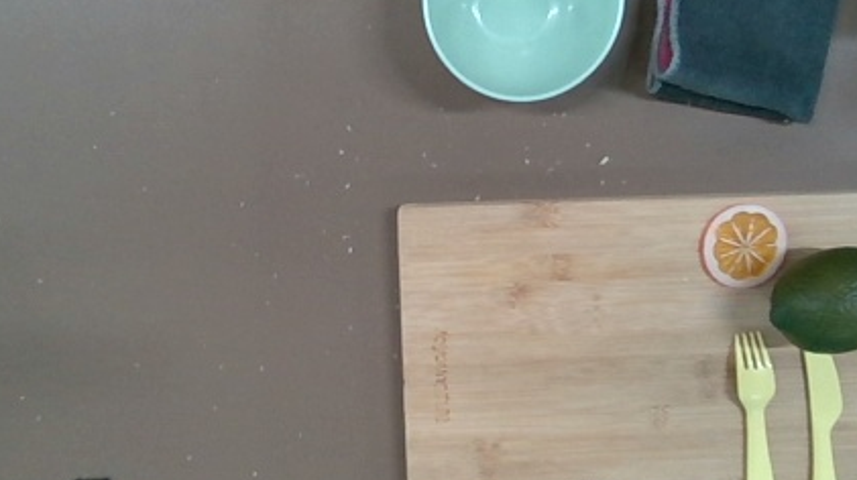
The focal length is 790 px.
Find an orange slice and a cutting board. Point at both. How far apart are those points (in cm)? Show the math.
Orange slice: pixel (741, 249), depth ≈ 52.7 cm
Cutting board: pixel (566, 324), depth ≈ 54.2 cm
Difference across the image ≈ 12.6 cm
Depth difference = 54.2 - 52.7 = 1.5 cm
Straight-line distance = √(difference across the image² + depth difference²) = √(12.6² + 1.5²) = 12.7 cm
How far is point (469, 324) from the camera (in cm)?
54.3
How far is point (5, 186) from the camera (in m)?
0.545
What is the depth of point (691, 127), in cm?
53.1
